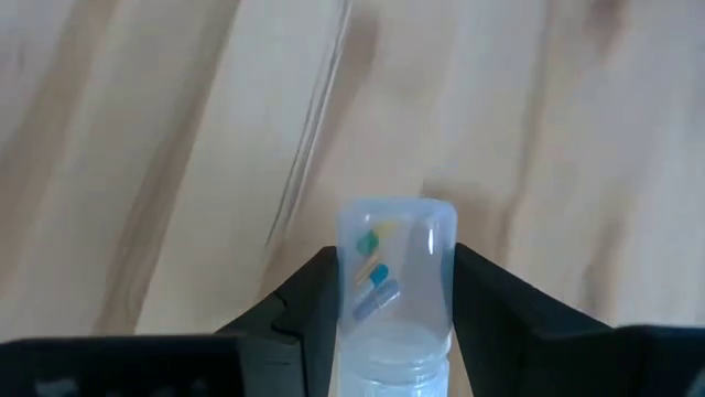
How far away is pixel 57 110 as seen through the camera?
5.03 inches

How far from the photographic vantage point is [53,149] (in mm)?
126

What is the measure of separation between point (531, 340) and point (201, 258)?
0.363ft

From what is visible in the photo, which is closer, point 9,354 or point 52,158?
point 9,354

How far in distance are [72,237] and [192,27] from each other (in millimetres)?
89

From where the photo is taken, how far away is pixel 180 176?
0.428ft

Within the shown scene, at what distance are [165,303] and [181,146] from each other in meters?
0.057

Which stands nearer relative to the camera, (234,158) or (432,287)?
(432,287)

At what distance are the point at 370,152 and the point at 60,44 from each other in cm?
12.2

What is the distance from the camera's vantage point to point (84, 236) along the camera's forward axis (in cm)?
12.4

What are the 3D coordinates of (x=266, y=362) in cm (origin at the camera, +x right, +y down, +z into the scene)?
(-1.1, 2.0, 4.3)

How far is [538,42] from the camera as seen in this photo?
0.154m

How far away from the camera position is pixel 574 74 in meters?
0.154

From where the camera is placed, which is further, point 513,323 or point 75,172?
point 75,172

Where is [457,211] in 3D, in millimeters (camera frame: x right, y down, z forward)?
(39, 5, 141)

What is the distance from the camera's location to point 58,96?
0.421 ft

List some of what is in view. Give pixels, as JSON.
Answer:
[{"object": "clear bottle", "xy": [396, 291]}]

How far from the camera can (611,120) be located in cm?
15.4
